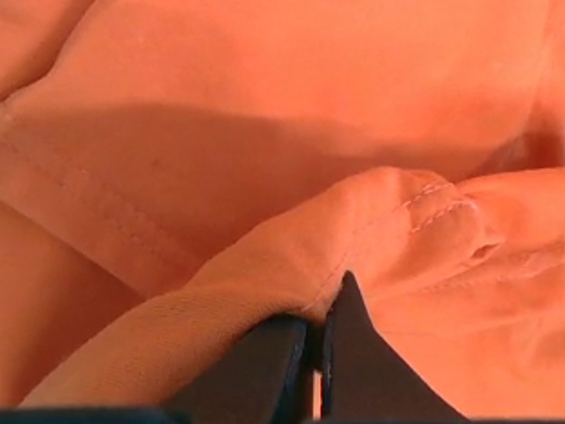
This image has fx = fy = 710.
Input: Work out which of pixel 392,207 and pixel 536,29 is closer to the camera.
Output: pixel 392,207
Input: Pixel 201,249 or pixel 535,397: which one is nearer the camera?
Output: pixel 201,249
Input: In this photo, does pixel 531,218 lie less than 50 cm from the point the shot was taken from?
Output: yep
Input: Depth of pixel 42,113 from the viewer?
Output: 16.7 cm
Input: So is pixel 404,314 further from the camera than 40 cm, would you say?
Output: nope
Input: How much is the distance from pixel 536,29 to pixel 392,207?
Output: 9.4 cm
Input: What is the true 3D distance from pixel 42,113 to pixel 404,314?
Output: 11.5 cm
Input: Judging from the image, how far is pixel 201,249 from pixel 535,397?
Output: 15.4 cm
